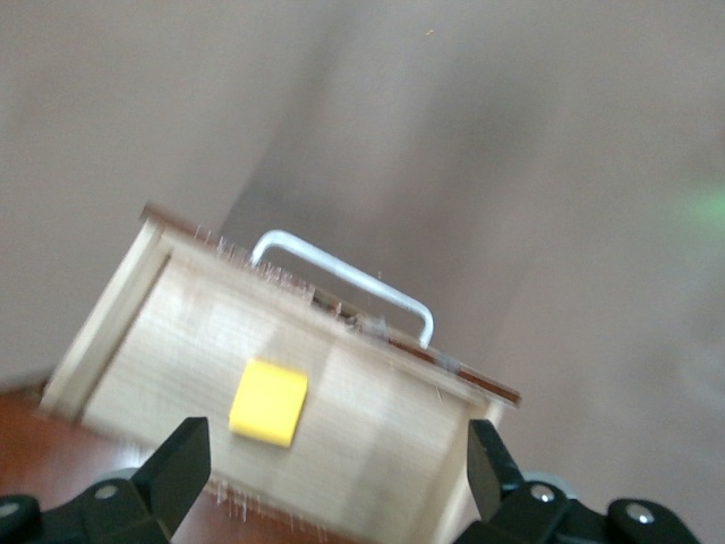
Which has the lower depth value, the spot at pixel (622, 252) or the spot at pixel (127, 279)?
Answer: The spot at pixel (127, 279)
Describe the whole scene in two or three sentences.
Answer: An open wooden drawer with a pale metal handle is seen from above, with a yellow block lying inside it. Two black gripper fingers reach in from the bottom corners, and the plain greyish floor fills the background. The picture is a little blurry.
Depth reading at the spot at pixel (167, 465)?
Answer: 11.9 cm
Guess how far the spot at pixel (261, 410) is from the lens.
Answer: 33.9 cm
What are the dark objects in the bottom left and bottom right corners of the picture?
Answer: They are the black fingers of a gripper.
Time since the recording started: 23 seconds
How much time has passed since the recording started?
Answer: 23 seconds have passed since the recording started.
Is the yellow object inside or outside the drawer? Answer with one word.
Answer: Inside
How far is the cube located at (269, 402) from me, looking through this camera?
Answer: 34.1 cm
